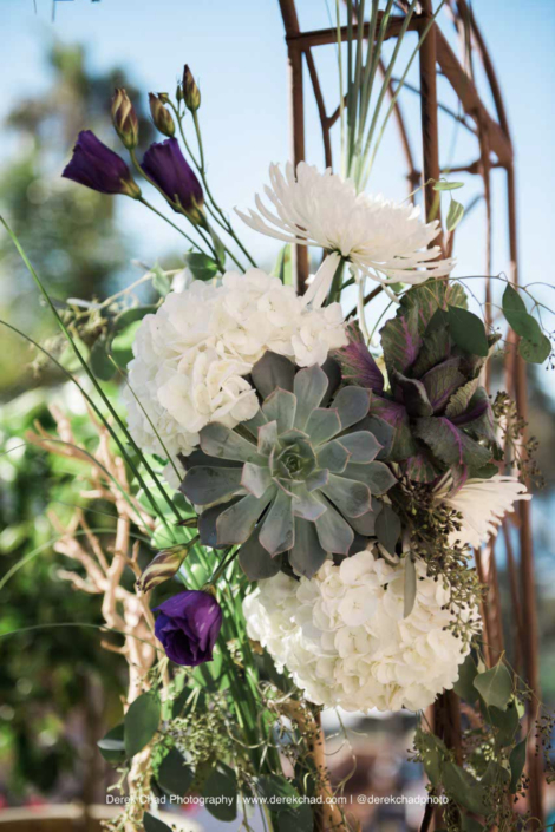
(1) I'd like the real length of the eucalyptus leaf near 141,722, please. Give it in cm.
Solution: around 4.9 centimetres
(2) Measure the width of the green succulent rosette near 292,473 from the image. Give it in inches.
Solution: Best guess: 4.9 inches.
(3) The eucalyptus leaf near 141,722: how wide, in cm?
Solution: Something like 2.5 centimetres.
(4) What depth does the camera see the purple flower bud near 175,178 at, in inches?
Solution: It's about 28.5 inches away.
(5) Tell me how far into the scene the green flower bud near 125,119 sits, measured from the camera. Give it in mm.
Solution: 731 millimetres or so.
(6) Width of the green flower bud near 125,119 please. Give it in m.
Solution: It measures about 0.017 metres.
